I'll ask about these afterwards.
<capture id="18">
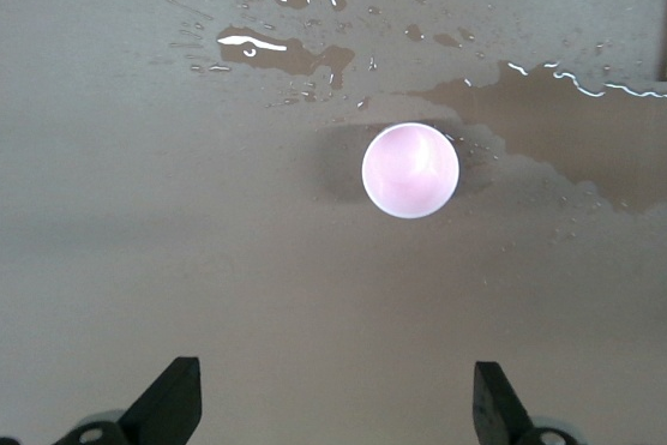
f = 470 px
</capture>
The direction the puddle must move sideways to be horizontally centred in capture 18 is left.
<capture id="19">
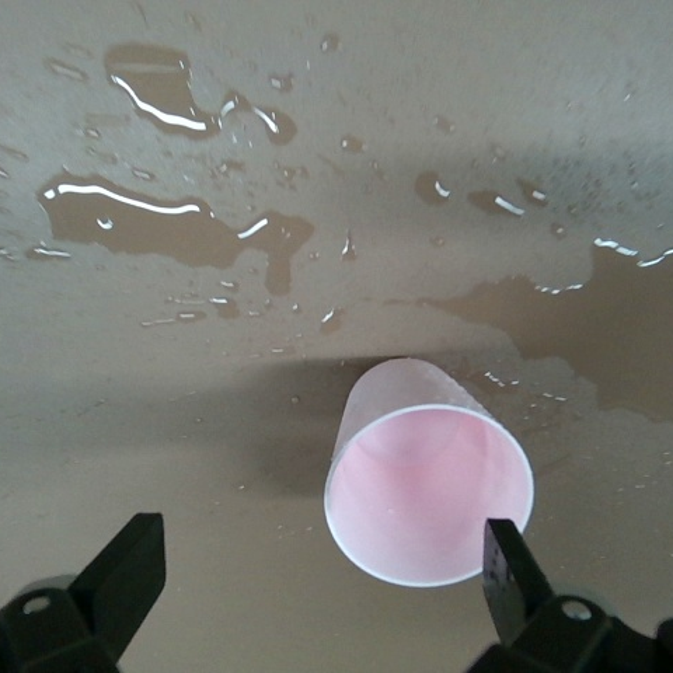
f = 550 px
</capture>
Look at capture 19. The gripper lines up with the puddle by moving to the left.
